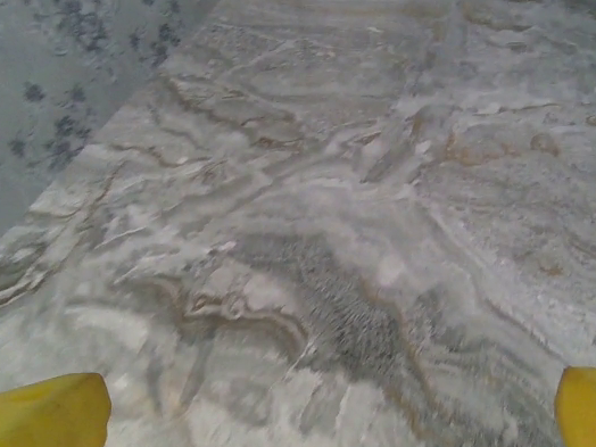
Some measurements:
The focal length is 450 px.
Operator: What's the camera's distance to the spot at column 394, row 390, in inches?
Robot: around 6.2 in
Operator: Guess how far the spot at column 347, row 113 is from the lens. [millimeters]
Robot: around 250 mm
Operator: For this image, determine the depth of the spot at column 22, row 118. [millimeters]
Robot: around 264 mm
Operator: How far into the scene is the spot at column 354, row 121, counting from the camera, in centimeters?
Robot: around 24.5 cm
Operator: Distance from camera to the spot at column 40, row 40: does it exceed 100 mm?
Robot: yes
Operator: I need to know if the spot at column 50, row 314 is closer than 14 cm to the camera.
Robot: no
